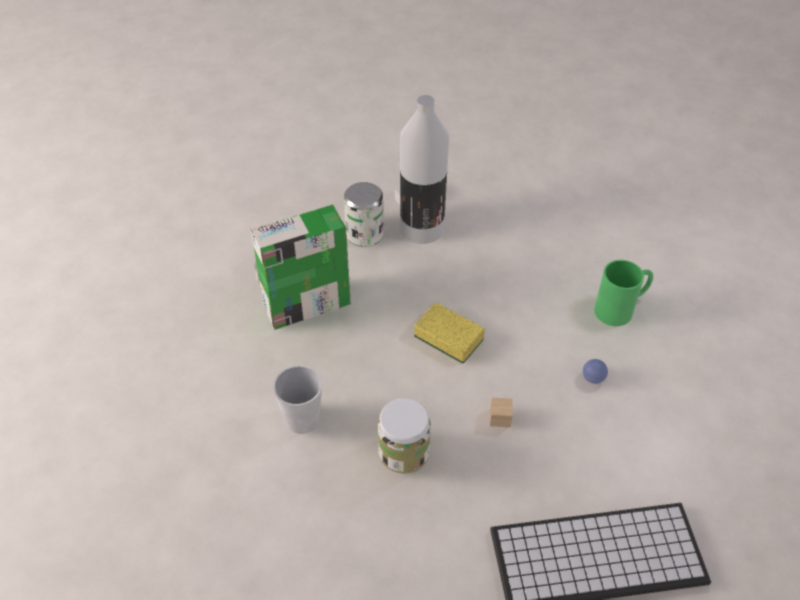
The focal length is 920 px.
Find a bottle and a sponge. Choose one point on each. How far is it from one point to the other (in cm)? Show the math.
Bottle: pixel (423, 174), depth ≈ 165.6 cm
Sponge: pixel (449, 332), depth ≈ 160.8 cm
Difference in the image plane ≈ 28.7 cm
Depth difference = 165.6 - 160.8 = 4.8 cm
Straight-line distance = √(difference in the image plane² + depth difference²) = √(28.7² + 4.8²) = 29.1 cm
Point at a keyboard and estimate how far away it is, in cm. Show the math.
Location: (599, 555)
Edges: (499, 569), (696, 544)
Size in pixels = √((696 - 499)² + (569 - 544)²) = 199 px
Actual size ≈ 29.9 cm
Distance = focal length × actual size / size in pixels = 920 × 29.9 / 199 = 138.2 cm
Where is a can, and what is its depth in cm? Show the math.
Location: (364, 214)
Edges: (362, 182), (365, 246)
Size in pixels = √((365 - 362)² + (246 - 182)²) = 64 px
Actual size ≈ 12.4 cm
Distance = focal length × actual size / size in pixels = 920 × 12.4 / 64 = 178.2 cm
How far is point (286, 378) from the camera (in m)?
1.483
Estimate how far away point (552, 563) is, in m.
1.347
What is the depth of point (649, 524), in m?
1.388
